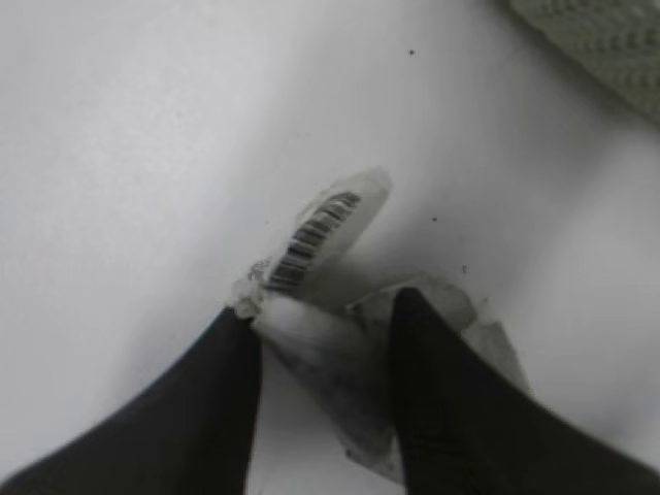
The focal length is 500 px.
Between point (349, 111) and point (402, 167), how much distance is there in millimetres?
17

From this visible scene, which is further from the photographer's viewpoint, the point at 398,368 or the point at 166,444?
the point at 398,368

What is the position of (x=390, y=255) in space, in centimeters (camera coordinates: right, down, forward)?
(1.3, 0.6, 11.4)

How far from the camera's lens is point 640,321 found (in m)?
0.121

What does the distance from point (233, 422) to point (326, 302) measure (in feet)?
0.109

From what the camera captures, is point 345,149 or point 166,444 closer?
point 166,444

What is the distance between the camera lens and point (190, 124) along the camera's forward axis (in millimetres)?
104

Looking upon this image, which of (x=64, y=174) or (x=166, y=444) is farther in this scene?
(x=64, y=174)

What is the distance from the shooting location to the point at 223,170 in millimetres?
107

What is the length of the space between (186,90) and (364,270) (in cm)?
5.4

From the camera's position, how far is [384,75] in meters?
0.106

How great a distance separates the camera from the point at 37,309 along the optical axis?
0.109 metres

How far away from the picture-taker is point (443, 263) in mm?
115

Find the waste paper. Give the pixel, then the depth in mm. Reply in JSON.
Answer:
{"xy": [330, 232], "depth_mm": 108}

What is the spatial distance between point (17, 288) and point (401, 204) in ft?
0.275

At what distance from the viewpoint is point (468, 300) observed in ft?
0.385

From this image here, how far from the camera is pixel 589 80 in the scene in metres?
0.110

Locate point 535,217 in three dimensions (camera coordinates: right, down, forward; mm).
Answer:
(46, -3, 114)
